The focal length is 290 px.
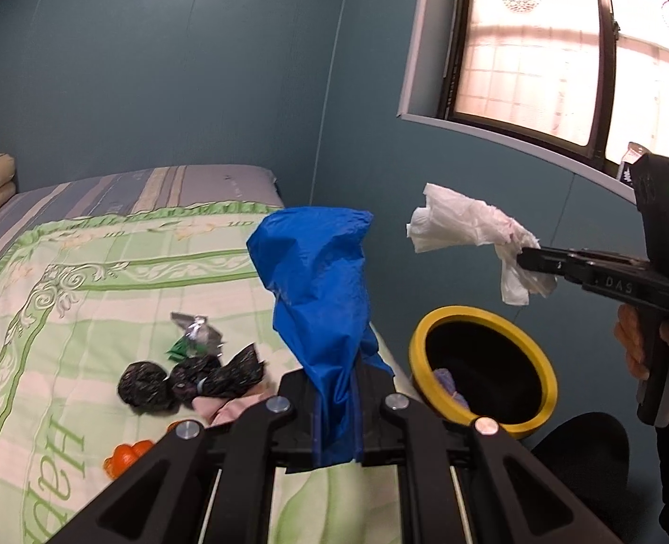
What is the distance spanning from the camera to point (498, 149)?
0.57m

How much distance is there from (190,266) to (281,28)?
1498mm

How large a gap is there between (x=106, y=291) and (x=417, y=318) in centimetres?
86.5

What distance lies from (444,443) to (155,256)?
63.8 cm

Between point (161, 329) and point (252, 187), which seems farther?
point (252, 187)

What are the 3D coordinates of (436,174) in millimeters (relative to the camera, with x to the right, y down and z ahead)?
(300, -289, 787)

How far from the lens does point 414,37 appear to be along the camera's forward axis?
29.63 inches

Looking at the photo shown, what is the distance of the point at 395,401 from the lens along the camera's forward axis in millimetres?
77

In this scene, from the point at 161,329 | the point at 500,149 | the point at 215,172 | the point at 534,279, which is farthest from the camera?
the point at 215,172

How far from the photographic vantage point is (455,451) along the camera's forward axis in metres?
0.06

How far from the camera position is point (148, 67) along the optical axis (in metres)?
1.03

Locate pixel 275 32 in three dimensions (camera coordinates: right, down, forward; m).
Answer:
(-0.325, -1.331, 1.183)

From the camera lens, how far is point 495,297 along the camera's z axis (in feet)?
2.05

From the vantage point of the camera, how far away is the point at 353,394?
83mm

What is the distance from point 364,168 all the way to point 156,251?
91.0 cm

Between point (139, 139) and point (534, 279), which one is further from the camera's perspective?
point (139, 139)

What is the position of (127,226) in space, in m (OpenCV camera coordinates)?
(-0.554, -0.123, 0.628)

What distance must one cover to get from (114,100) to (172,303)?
1499 millimetres

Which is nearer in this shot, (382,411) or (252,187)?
(382,411)

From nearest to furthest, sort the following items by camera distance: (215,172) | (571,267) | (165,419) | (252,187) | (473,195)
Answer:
(571,267)
(165,419)
(473,195)
(252,187)
(215,172)

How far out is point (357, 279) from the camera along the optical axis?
0.11 m

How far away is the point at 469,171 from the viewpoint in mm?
668

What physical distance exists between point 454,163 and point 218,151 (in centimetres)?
130.5
